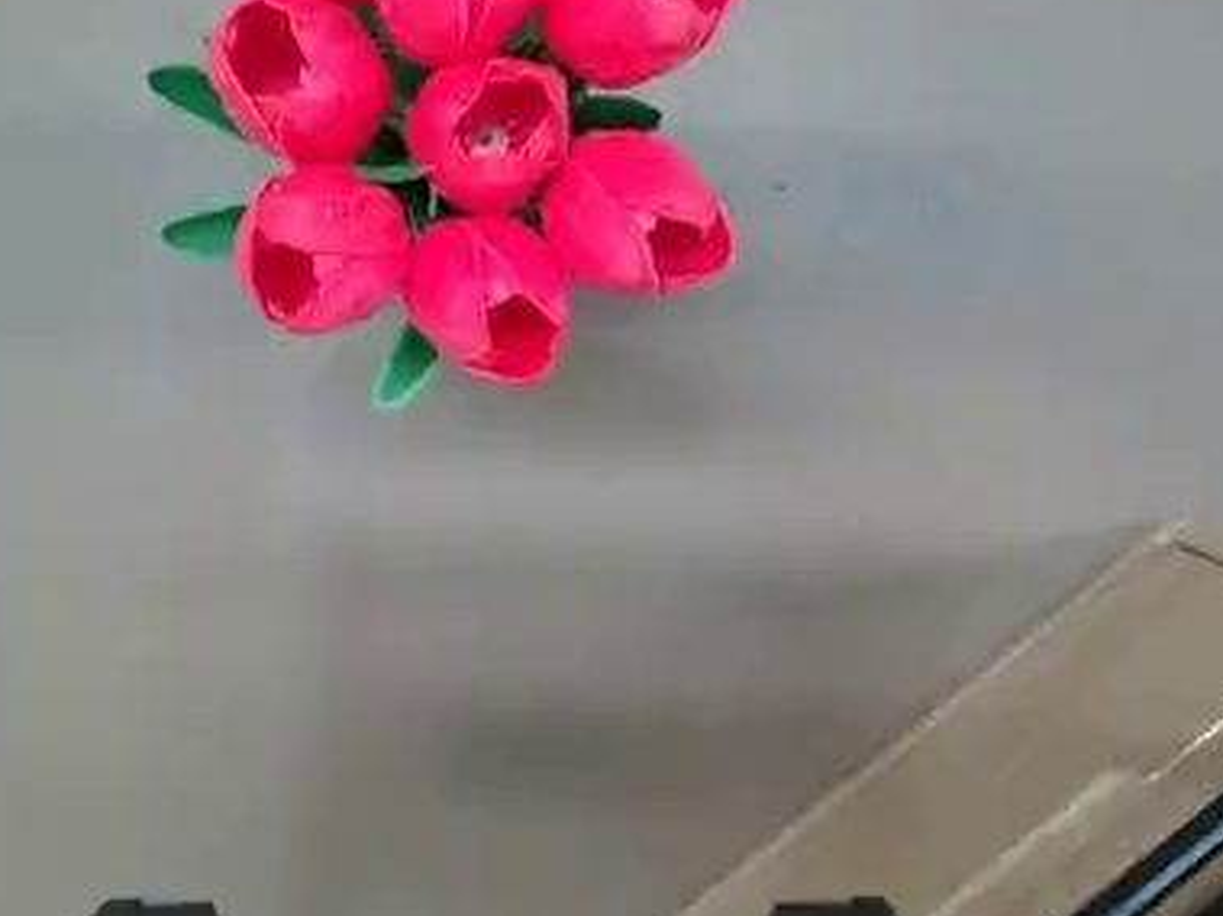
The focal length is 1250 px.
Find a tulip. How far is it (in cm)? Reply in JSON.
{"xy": [463, 108], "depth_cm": 23.9}
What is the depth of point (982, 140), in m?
0.557
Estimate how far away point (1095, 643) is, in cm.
54.3
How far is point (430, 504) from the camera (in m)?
0.587
